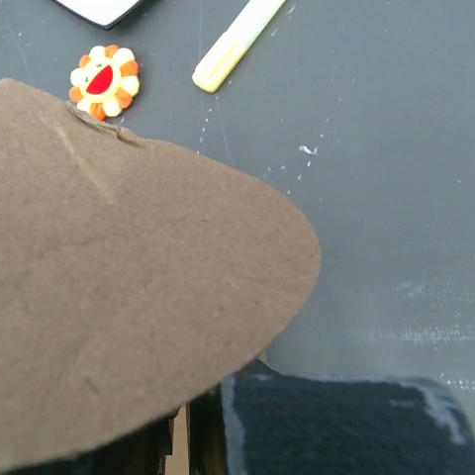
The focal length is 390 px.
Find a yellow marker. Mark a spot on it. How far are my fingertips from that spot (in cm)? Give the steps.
Where the fingertips would meet: at (182, 293), depth: about 14.9 cm
Yellow marker: at (235, 42), depth: about 30.2 cm
Forward = object depth - fingertip depth = 30.2 - 14.9 = 15.3 cm
Right of the fingertips: about 3.7 cm
Down from the fingertips: about -17.6 cm
Total distance = sqrt(forward^2 + right^2 + down^2) = sqrt(15.3^2 + 3.7^2 + (-17.6)^2) = 23.6 cm
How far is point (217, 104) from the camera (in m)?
0.311
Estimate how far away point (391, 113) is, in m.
0.265
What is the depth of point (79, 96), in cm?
34.1
